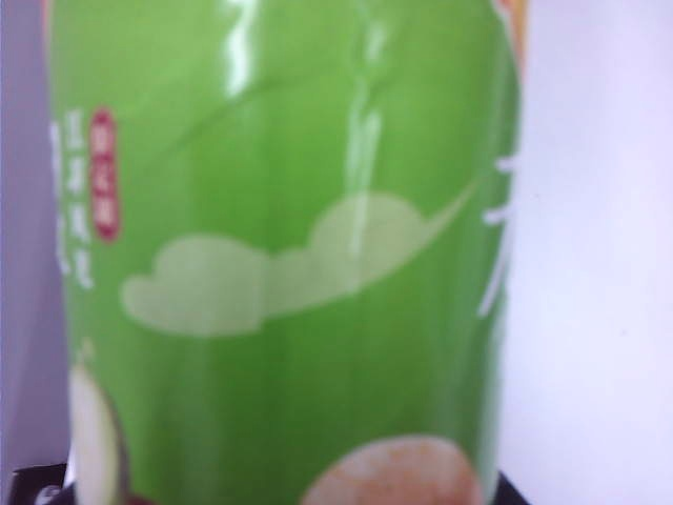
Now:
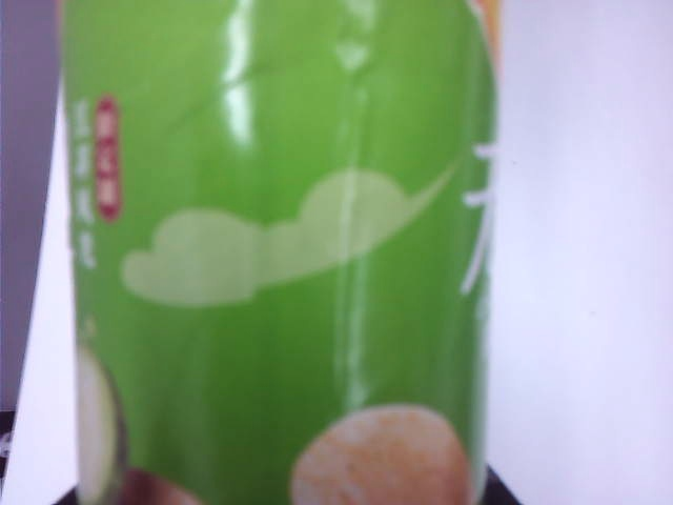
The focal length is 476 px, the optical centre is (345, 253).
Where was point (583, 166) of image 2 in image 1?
[601, 221]
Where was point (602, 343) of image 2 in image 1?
[638, 389]
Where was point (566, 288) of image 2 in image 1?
[597, 337]
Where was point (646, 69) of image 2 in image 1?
[651, 131]
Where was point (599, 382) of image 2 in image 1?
[640, 428]
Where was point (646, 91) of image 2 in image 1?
[654, 150]
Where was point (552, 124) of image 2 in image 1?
[568, 184]
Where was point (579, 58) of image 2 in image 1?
[588, 124]
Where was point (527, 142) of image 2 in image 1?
[546, 202]
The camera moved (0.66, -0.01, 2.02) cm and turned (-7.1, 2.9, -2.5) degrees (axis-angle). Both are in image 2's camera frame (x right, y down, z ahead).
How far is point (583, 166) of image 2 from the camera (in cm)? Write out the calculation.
In image 1: (601, 221)
Lens distortion: small
With the camera's turn undone = (601, 221) rotated by (7.1, -2.9, 2.5) degrees = (577, 173)
Parallax in y = 173 - 166 = 7 px, too small to triangulate
Depth by eye ≈ 24.0 cm
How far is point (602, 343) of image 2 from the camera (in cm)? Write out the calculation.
In image 1: (638, 389)
Lens distortion: small
With the camera's turn undone = (638, 389) rotated by (7.1, -2.9, 2.5) degrees = (594, 335)
Parallax in x = 594 - 602 = -8 px, too small to triangulate
Depth by eye ≈ 22.4 cm
